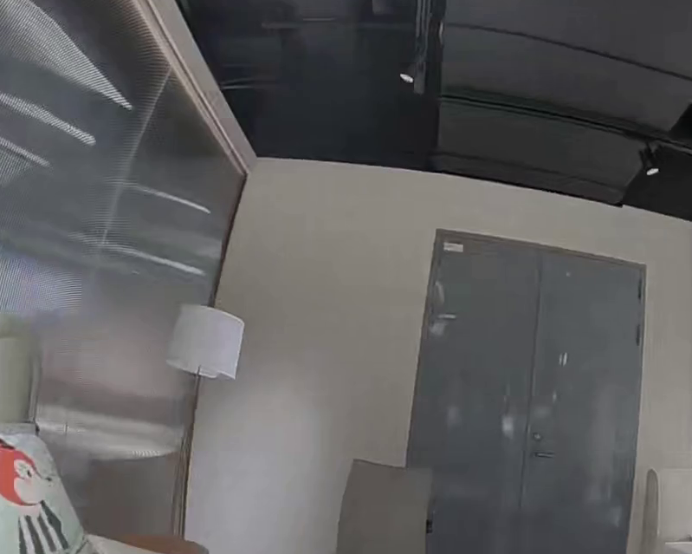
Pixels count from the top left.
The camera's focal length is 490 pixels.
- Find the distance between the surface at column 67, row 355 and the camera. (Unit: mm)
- About 1879 millimeters
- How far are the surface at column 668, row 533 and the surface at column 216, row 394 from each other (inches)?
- About 114.0 inches
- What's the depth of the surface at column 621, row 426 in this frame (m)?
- About 2.586 meters
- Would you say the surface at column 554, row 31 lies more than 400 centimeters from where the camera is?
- No
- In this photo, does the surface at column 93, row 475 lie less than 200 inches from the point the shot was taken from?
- Yes
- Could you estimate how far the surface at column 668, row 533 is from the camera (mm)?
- About 2089 millimeters
